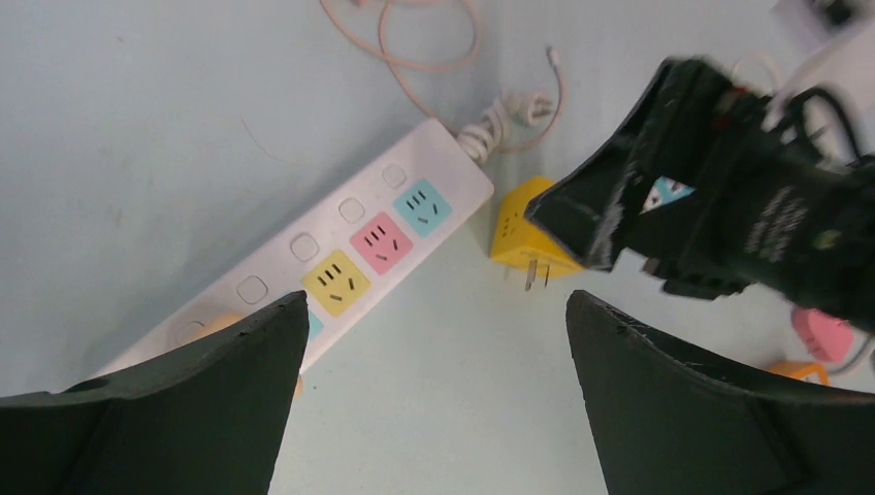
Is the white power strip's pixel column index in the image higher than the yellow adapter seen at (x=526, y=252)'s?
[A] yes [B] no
[B] no
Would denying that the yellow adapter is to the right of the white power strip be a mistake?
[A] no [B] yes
[B] yes
